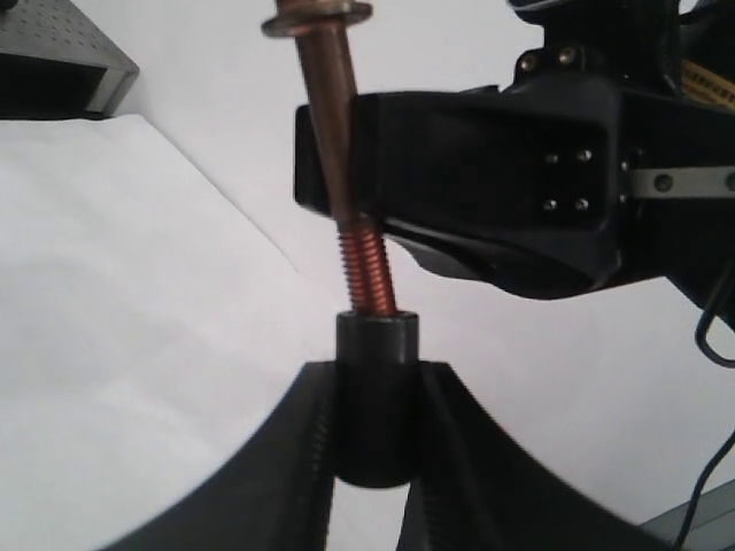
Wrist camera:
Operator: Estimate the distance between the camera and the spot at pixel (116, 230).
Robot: 59.7 cm.
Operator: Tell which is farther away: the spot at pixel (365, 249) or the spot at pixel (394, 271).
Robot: The spot at pixel (394, 271).
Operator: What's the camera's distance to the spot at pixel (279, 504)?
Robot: 6.8 cm.
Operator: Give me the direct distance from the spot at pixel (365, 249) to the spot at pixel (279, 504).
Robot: 5.7 cm.
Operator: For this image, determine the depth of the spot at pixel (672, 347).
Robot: 67.5 cm.
